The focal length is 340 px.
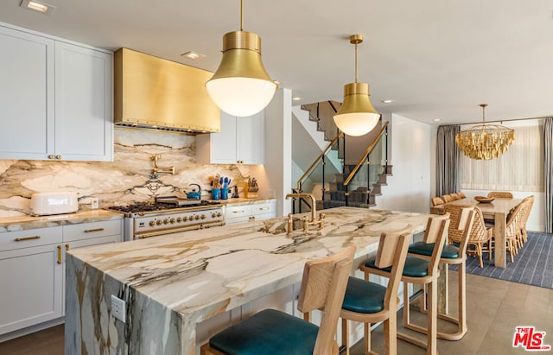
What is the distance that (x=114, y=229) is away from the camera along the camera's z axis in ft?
10.6

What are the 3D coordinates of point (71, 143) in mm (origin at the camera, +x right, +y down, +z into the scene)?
(-1960, -322, 3213)

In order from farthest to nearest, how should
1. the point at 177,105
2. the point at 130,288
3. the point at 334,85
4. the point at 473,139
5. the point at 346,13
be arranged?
the point at 473,139 > the point at 334,85 > the point at 177,105 > the point at 346,13 > the point at 130,288

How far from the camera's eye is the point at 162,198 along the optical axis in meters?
4.17

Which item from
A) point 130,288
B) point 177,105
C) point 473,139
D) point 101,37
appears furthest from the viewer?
point 473,139

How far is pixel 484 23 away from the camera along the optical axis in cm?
280

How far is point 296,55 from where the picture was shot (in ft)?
11.7

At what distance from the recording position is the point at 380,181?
695cm

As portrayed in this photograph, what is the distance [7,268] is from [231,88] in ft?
7.91

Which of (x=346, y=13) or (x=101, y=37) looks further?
(x=101, y=37)

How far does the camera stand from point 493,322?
3.12 m

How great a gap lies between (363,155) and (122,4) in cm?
557

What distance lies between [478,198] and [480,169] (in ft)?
10.0

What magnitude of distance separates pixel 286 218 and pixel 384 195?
4559 millimetres

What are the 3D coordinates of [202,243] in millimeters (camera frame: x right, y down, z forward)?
(-443, 394, 2020)

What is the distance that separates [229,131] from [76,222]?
2241mm

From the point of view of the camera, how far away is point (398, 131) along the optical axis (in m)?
7.44

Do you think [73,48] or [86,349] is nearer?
[86,349]

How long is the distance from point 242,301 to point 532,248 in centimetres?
689

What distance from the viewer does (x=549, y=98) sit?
559 cm

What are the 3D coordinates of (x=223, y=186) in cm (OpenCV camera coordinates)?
(-77, 12, 485)

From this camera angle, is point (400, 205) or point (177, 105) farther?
point (400, 205)

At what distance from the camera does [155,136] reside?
4199mm
